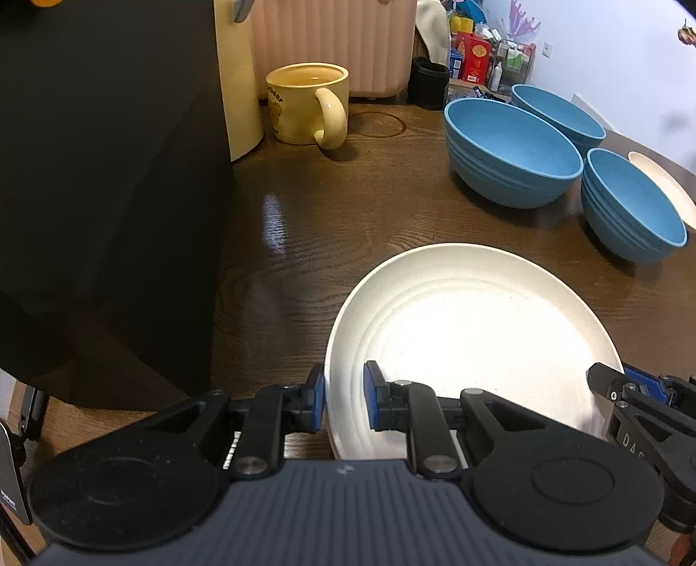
Measured from the camera, the tall black box at (109, 173) is 92 millimeters away.
From the lens, the yellow mug at (305, 104) is about 300 millimeters away.
Between the point at (309, 192) and the large cream plate at (469, 331), the more distant from the lens is the point at (309, 192).
The estimated depth of the point at (268, 186) from the camera is 305 millimeters.
